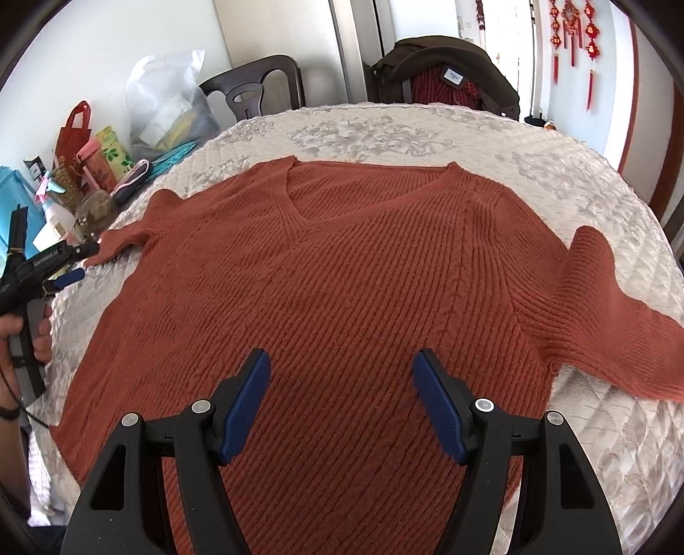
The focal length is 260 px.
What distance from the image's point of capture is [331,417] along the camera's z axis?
109 millimetres

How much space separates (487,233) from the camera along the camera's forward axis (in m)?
0.163

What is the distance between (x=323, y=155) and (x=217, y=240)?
178mm

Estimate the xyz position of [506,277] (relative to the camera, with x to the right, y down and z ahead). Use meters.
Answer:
(0.100, -0.006, 0.136)

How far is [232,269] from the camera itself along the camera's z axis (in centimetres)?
18.4

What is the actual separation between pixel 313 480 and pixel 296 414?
33 mm

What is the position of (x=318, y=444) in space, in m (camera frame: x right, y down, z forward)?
(-0.010, 0.070, 0.101)

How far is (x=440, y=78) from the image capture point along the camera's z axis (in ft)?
2.361

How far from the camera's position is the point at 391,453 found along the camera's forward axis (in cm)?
9.5

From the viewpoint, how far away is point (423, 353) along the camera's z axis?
10.8cm

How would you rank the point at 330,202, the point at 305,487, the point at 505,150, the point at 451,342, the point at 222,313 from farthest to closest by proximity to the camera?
the point at 505,150
the point at 330,202
the point at 222,313
the point at 451,342
the point at 305,487

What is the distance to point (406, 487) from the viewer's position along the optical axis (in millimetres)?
84

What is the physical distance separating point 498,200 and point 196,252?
0.859 feet

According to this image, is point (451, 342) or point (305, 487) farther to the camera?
point (451, 342)

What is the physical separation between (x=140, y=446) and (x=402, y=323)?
0.418 ft

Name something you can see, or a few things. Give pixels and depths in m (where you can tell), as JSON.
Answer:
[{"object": "rust sweater", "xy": [342, 299], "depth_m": 0.150}, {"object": "quilted table", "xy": [556, 179]}]

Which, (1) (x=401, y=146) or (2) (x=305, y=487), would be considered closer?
(2) (x=305, y=487)

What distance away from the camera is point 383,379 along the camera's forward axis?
0.382 feet
